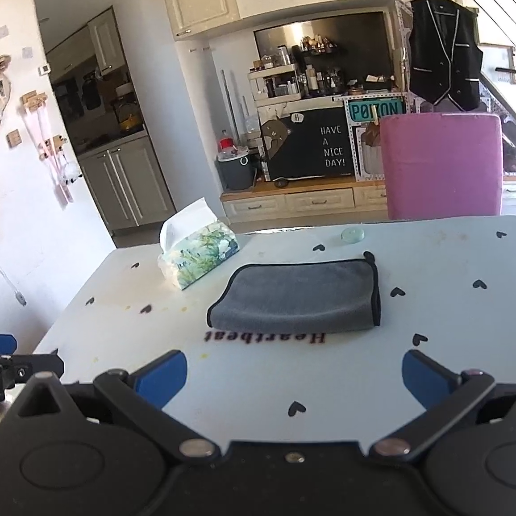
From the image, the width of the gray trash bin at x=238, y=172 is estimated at 27 cm.
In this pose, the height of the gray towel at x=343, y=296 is 4 cm.
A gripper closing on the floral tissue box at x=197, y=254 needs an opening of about 9 cm.
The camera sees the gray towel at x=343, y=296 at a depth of 58 cm.
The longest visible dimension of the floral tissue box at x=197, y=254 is 18 cm.
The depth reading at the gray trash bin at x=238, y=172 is 237 cm.
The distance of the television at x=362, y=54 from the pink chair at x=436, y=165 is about 104 cm.
